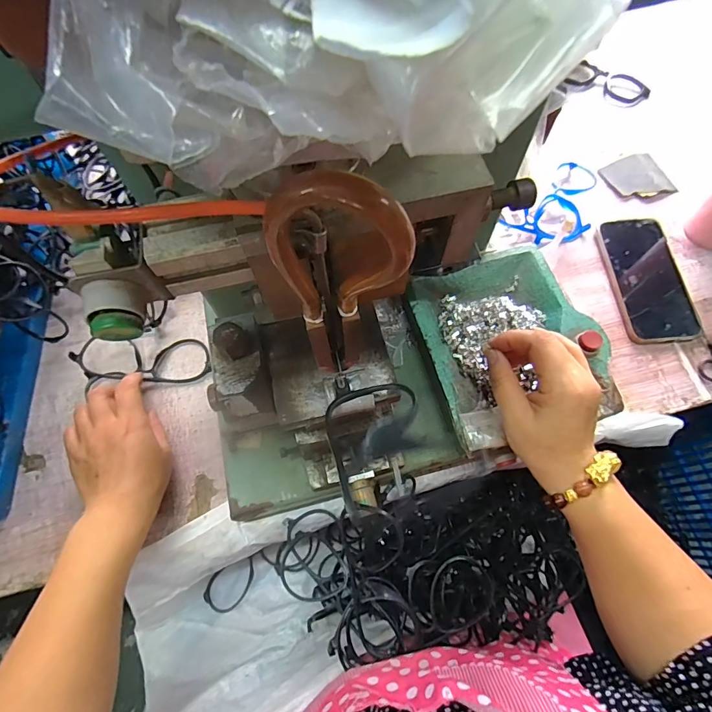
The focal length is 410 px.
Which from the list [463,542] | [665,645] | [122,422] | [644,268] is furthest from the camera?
[644,268]

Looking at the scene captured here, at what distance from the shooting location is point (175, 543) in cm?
38.8

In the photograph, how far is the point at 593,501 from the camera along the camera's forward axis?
31.3 centimetres

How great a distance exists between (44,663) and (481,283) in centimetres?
45.7

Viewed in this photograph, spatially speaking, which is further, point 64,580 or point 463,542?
point 463,542

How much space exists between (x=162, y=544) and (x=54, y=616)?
10.7 centimetres

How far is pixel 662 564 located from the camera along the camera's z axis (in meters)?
0.298

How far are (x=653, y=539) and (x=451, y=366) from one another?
0.199 meters

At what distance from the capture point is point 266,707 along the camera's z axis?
15.02 inches

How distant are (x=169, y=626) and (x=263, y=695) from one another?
149 mm

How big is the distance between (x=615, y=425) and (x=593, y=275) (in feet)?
0.616

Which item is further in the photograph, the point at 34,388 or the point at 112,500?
the point at 34,388

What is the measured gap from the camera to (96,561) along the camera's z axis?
0.310 m

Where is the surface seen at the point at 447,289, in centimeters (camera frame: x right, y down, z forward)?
(9.4, -6.8, 42.4)

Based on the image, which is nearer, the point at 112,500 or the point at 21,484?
the point at 112,500

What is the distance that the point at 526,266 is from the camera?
1.403ft

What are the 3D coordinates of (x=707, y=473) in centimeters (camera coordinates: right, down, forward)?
(70.0, 23.4, 82.2)

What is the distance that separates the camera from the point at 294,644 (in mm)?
443

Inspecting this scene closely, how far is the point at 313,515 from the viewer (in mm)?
405

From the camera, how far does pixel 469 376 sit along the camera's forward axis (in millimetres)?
388

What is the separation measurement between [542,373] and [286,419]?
19.3cm

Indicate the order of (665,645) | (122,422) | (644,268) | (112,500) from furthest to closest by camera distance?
(644,268), (122,422), (112,500), (665,645)

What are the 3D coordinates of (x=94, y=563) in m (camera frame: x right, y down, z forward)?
(-0.196, 0.155, 0.310)
